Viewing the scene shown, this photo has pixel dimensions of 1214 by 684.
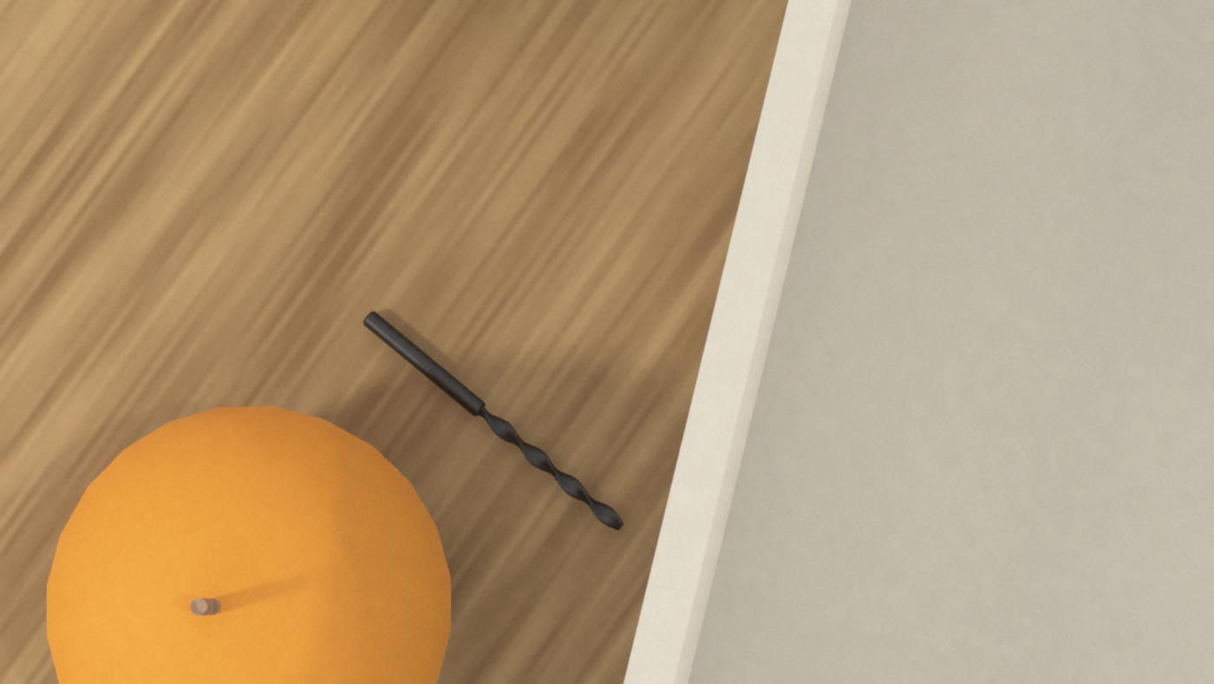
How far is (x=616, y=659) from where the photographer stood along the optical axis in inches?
17.22

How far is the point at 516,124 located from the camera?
0.448m

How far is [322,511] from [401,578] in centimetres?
1.7

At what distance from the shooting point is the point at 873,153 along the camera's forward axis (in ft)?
1.448

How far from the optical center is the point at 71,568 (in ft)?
1.288

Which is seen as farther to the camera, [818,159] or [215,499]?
[818,159]

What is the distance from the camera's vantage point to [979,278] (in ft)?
1.437

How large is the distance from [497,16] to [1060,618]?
145 millimetres

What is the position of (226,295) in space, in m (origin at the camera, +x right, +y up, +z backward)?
(-0.068, 0.008, -0.447)

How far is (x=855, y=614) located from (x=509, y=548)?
6.1 cm

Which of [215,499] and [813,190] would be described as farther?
[813,190]

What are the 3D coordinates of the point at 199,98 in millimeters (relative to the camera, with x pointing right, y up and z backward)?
(-73, 44, -451)

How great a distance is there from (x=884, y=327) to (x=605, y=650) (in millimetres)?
74

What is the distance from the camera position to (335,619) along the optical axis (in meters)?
0.384

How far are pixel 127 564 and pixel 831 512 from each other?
0.123m

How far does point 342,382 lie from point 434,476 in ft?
0.077

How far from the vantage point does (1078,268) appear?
0.437 m

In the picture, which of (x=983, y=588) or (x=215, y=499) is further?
(x=983, y=588)

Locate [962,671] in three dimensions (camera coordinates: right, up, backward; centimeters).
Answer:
(6.1, -5.7, -43.1)

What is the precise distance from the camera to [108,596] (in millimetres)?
386

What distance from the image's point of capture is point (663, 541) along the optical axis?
0.884ft
